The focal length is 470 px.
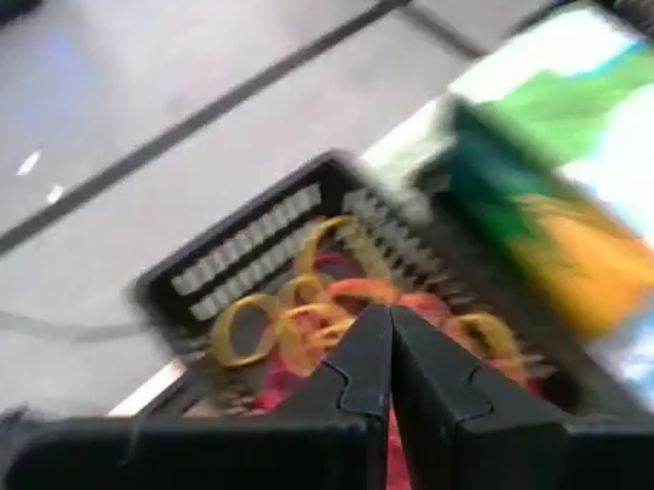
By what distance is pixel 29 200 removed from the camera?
1.486 meters

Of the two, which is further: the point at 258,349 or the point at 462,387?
the point at 258,349

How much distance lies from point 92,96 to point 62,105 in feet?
0.346

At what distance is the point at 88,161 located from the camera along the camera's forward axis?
1.549 metres

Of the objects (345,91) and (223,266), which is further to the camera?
(345,91)

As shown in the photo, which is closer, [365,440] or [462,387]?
[365,440]

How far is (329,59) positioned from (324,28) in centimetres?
17.9

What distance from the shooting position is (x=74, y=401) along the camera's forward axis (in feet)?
3.860

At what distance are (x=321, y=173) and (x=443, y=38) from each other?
1.757 metres

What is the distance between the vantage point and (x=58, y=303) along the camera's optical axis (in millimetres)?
1308

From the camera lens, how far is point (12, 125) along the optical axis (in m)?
1.641

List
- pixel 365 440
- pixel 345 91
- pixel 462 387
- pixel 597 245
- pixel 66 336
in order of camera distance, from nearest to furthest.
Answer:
pixel 365 440, pixel 462 387, pixel 597 245, pixel 66 336, pixel 345 91

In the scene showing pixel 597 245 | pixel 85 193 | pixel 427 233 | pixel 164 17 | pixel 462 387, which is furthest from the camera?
pixel 164 17

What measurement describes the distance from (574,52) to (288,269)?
157 mm

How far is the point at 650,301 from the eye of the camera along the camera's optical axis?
0.534 feet

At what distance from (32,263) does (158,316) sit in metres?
1.428

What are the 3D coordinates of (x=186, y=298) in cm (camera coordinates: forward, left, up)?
(20.6, 6.1, -2.3)

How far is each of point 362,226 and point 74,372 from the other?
1.232m

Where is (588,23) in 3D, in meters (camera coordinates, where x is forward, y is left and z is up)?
(0.173, -0.100, 0.085)

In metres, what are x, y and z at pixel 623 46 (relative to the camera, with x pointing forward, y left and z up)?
(0.168, -0.111, 0.074)

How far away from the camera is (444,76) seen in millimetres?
1647

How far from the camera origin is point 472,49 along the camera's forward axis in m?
1.704

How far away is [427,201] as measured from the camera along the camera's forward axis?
8.01 inches
